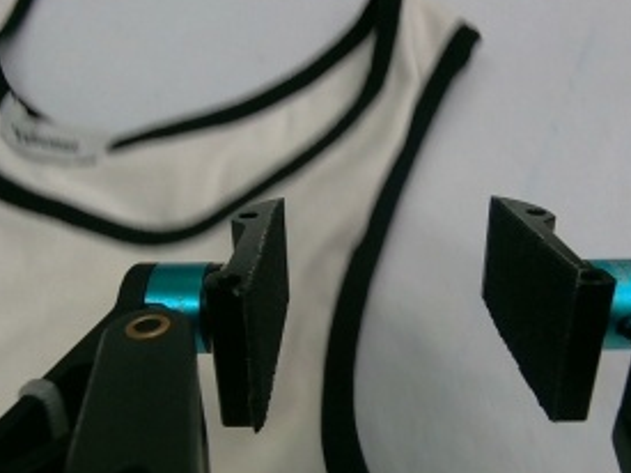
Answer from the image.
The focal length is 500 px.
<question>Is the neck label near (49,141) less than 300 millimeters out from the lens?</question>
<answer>yes</answer>
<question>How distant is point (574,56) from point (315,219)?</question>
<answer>120 millimeters</answer>
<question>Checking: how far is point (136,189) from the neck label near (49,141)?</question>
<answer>46 millimeters</answer>
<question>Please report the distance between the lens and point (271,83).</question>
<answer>196 millimeters</answer>
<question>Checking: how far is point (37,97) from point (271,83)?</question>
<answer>96 millimeters</answer>
